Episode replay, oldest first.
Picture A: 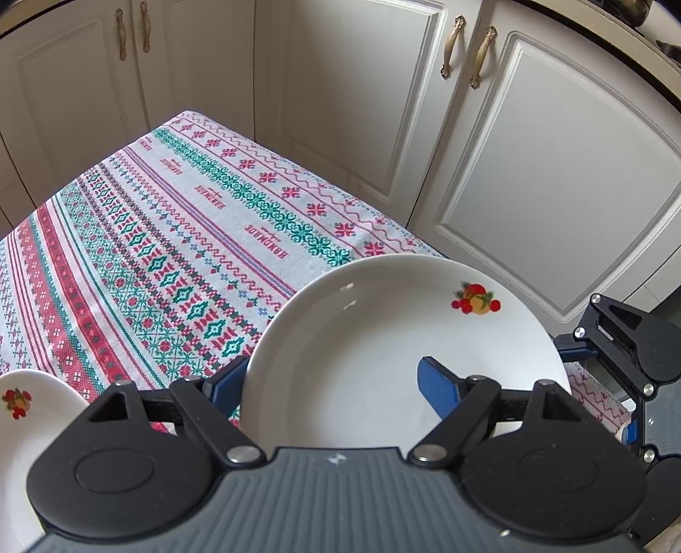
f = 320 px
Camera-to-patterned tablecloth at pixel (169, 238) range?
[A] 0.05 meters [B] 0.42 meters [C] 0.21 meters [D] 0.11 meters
C

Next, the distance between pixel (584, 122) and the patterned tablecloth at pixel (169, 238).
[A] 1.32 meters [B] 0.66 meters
B

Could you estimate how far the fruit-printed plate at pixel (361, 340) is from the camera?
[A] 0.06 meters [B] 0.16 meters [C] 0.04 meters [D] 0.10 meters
B

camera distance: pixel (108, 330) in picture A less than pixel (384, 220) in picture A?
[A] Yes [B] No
A

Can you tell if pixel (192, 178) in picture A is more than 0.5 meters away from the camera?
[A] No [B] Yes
A

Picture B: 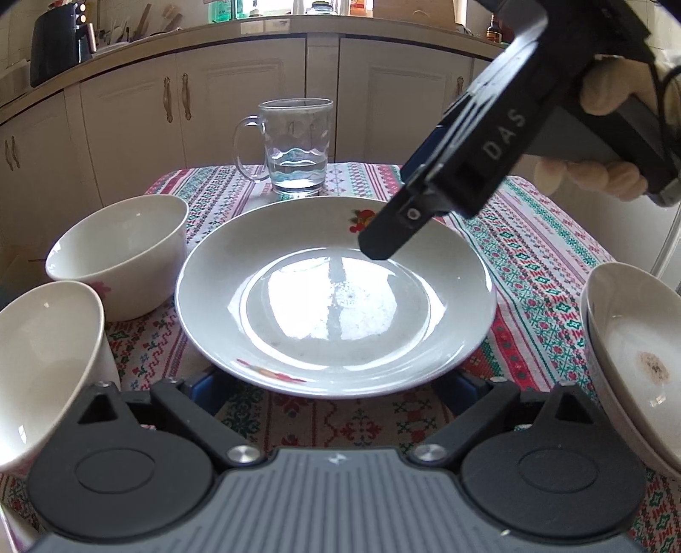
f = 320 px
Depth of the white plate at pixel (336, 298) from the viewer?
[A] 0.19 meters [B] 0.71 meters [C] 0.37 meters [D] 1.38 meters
A

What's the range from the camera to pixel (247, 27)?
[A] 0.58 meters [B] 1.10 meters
A

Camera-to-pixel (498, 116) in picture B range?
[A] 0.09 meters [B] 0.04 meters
A

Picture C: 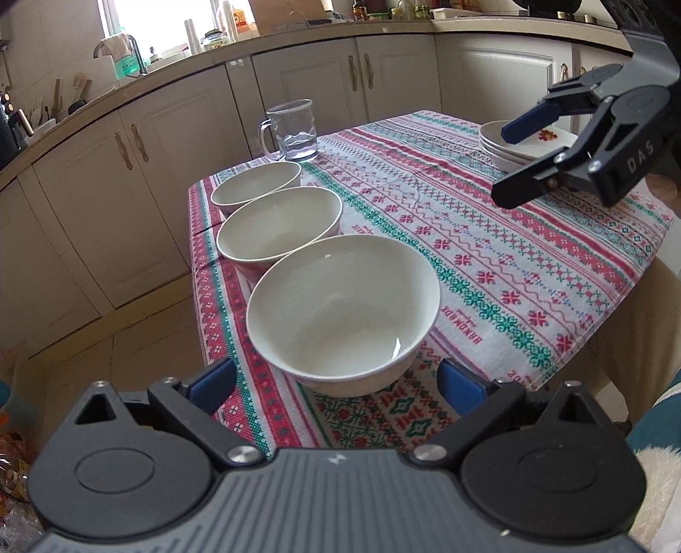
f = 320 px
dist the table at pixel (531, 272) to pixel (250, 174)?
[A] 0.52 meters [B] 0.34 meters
B

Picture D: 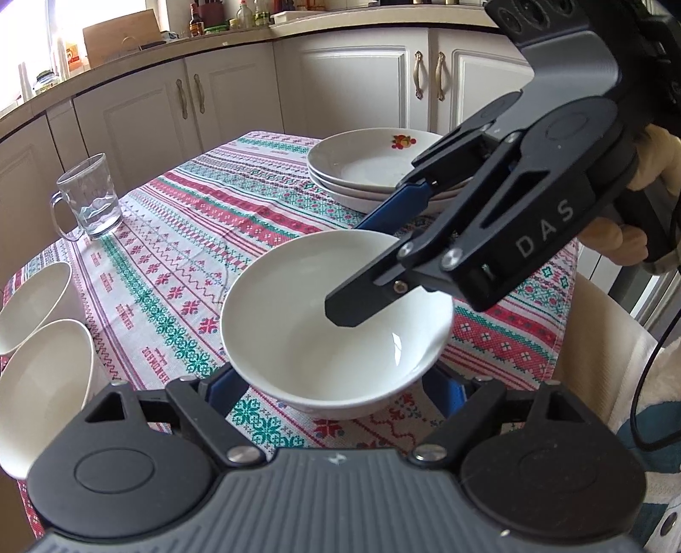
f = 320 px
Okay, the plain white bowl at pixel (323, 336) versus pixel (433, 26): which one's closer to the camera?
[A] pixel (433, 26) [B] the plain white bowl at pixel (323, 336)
B

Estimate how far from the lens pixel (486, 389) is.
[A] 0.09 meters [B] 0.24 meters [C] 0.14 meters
A

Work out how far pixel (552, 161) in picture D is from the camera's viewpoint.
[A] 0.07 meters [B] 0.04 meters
A

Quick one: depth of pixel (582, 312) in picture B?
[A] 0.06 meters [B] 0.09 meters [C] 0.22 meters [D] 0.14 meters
D

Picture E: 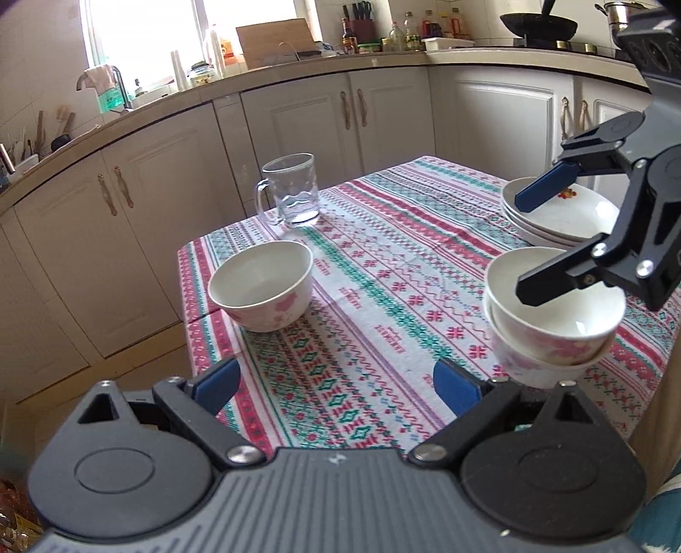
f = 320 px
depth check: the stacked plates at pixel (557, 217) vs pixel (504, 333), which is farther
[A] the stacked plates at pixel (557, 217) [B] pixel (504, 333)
A

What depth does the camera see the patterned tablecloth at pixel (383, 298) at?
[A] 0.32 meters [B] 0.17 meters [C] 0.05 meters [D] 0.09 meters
A

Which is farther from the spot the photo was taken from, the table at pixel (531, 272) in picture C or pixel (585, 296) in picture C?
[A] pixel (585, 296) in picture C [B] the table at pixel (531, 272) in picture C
B

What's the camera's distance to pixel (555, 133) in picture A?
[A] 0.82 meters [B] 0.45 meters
B

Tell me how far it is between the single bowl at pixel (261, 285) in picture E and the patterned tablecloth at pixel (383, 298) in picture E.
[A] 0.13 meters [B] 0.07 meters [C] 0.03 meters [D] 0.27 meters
A

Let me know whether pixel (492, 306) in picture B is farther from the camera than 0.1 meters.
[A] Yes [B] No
A

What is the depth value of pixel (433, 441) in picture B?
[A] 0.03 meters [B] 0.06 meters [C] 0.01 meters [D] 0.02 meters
B

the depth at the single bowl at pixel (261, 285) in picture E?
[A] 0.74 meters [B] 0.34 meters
B

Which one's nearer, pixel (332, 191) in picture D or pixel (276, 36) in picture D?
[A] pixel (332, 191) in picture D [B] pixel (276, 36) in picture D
A

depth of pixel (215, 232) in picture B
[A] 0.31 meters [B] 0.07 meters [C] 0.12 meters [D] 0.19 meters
D

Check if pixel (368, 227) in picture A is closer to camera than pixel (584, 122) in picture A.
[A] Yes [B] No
A

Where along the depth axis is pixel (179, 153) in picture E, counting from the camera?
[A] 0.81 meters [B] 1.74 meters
A

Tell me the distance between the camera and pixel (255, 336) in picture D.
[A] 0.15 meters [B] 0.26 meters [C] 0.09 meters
A

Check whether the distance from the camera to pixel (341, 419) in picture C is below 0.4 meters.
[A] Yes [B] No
A

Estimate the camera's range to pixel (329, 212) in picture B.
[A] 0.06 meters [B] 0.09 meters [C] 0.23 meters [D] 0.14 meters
C

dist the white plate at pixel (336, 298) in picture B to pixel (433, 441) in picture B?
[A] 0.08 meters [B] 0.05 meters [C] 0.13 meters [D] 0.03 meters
C

